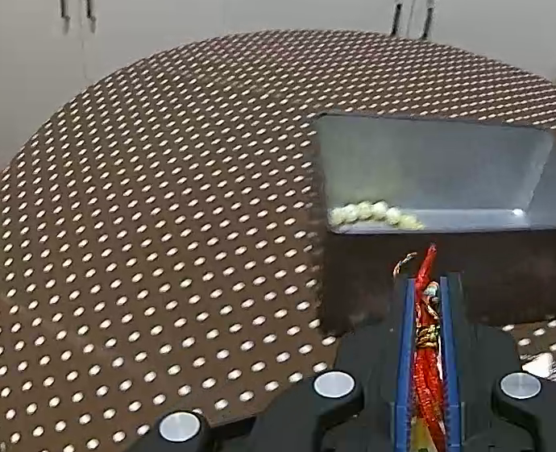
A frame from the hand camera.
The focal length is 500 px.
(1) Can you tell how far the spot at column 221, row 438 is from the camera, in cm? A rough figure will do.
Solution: Roughly 8 centimetres.
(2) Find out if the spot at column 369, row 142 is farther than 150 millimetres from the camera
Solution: Yes.
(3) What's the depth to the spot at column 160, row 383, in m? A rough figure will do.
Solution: Roughly 0.21 metres.
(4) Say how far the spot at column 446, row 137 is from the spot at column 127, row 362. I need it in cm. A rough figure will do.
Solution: Roughly 20 centimetres.
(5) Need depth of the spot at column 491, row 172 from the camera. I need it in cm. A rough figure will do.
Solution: Roughly 27 centimetres.
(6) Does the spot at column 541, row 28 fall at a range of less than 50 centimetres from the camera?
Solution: No.
